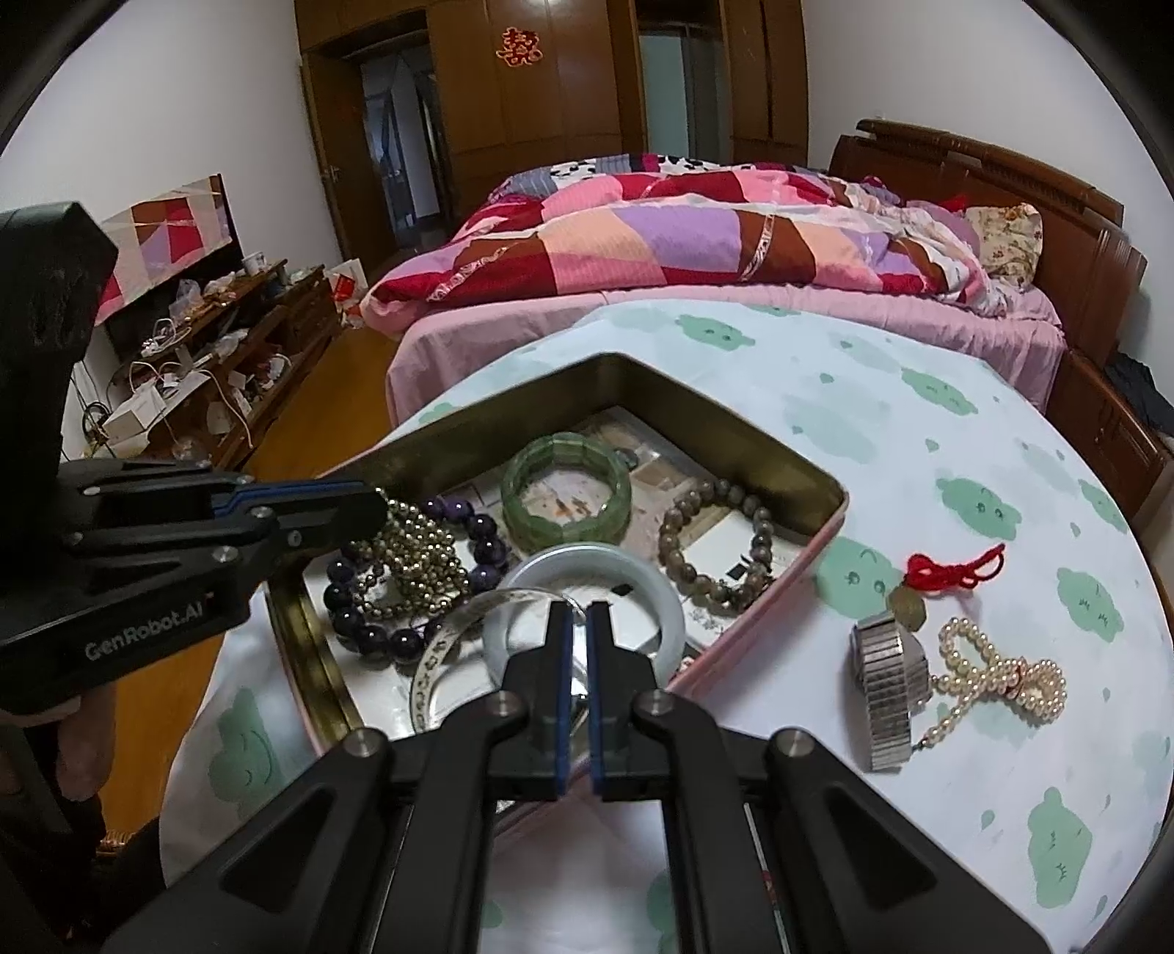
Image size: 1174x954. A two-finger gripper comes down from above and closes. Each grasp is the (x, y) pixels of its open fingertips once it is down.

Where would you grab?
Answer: [[857, 615], [886, 784]]

